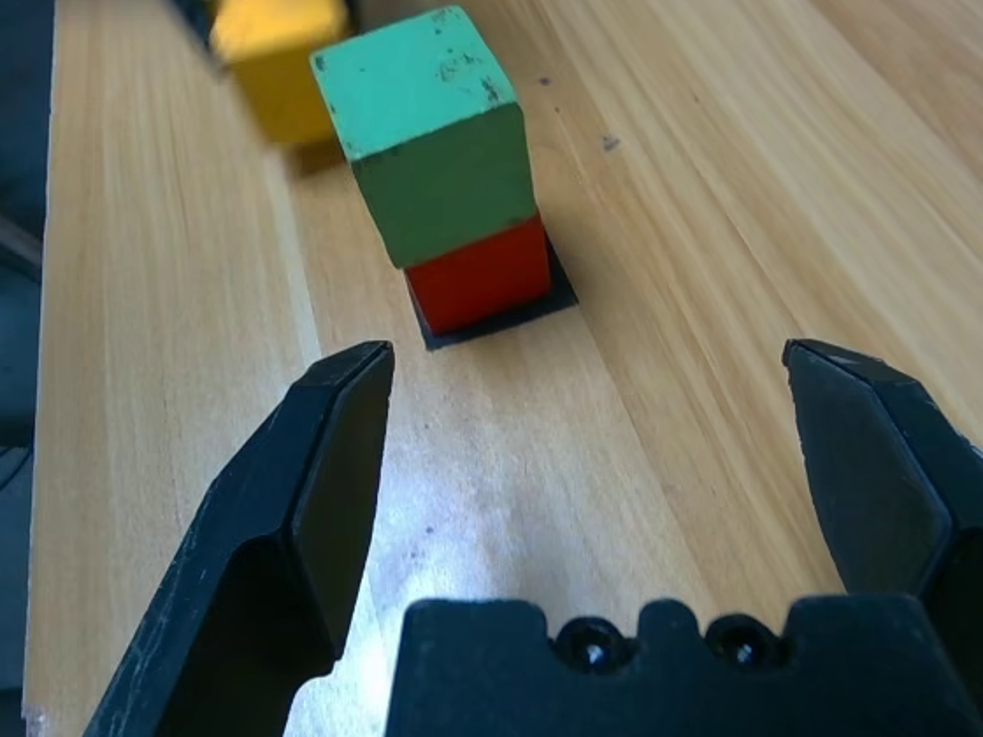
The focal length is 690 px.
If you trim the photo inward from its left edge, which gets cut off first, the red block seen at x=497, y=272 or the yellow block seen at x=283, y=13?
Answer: the yellow block
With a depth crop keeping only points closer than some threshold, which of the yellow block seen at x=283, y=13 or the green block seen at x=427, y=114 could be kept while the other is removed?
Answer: the green block
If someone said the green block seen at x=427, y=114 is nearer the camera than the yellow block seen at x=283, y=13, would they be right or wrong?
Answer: right
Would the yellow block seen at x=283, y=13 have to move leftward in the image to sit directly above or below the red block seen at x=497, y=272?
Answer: no
